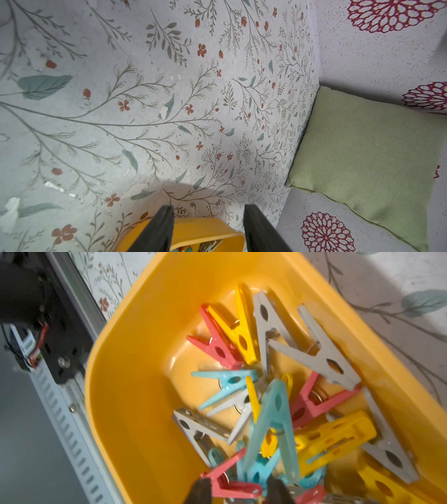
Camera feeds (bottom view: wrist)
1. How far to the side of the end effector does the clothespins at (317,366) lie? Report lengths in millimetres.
right 49 mm
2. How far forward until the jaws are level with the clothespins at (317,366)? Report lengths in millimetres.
61 mm
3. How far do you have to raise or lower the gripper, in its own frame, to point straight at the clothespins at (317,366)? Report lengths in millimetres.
up 27 mm
